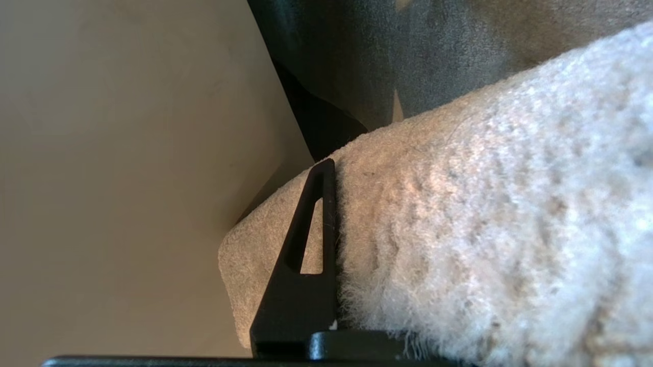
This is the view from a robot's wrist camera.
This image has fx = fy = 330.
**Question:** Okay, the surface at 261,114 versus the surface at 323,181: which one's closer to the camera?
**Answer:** the surface at 323,181

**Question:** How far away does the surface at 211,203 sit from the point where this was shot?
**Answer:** 24.0 centimeters

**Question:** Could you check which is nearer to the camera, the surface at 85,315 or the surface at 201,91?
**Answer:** the surface at 201,91

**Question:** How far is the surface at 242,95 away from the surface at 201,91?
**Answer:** 2.7 centimeters

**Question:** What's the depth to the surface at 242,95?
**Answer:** 20.7 centimeters

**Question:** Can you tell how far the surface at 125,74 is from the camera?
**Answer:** 15.6 centimeters

